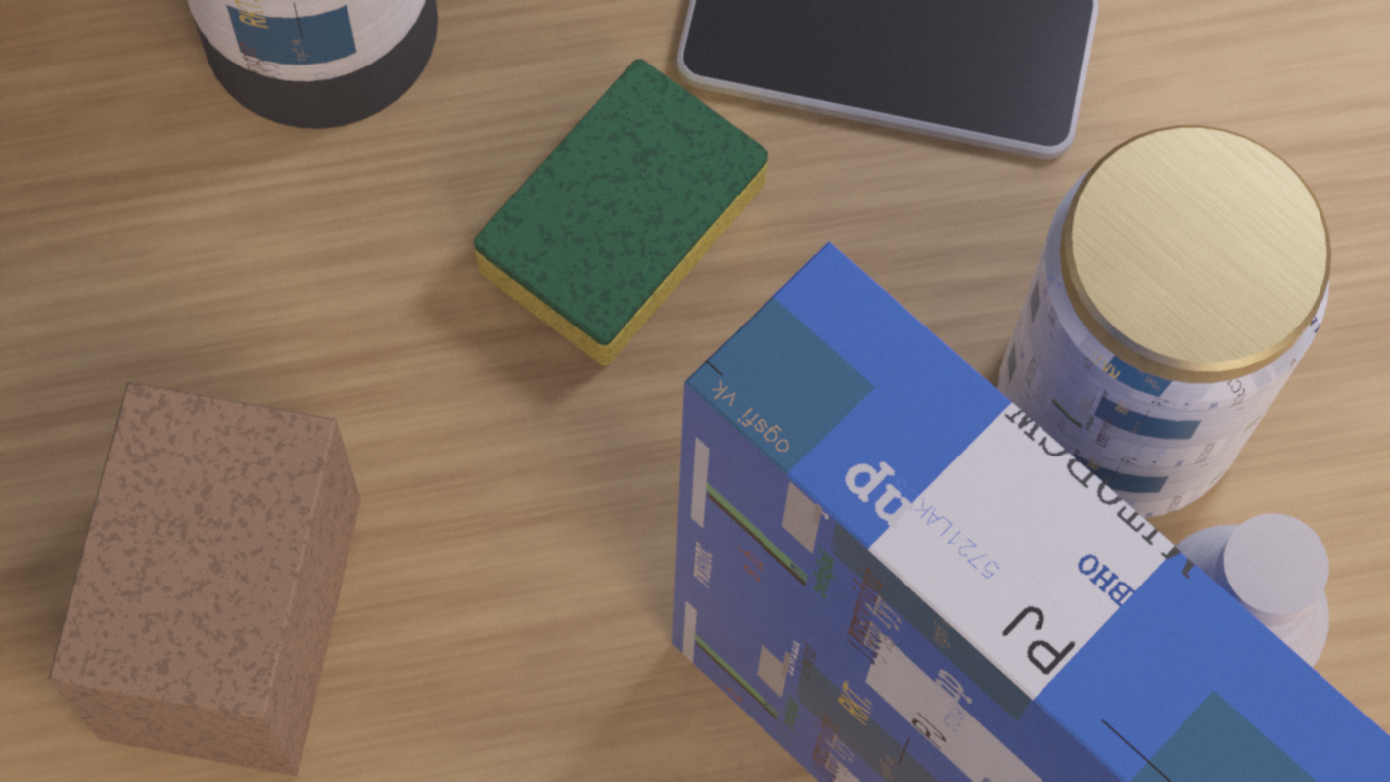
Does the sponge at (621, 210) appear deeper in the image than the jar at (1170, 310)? yes
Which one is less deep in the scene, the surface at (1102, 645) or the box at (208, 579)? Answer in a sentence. Looking at the surface at (1102, 645) and the box at (208, 579), what sits nearer the lens is the surface at (1102, 645).
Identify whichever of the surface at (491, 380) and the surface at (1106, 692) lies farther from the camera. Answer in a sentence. For the surface at (491, 380) versus the surface at (1106, 692), the deeper object is the surface at (491, 380).
